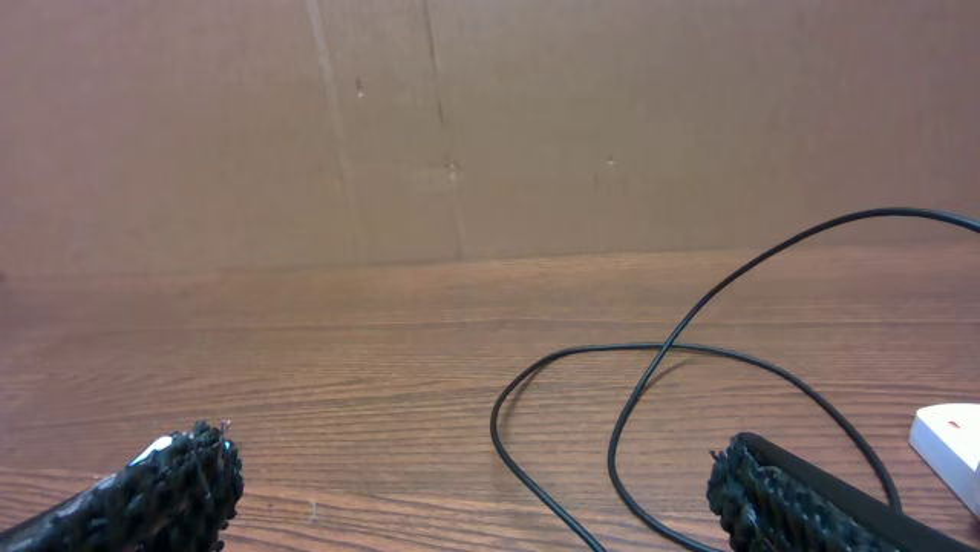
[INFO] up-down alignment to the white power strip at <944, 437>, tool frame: 0.13 m down
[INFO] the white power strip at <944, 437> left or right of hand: right
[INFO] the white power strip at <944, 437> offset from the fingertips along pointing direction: 0.15 m
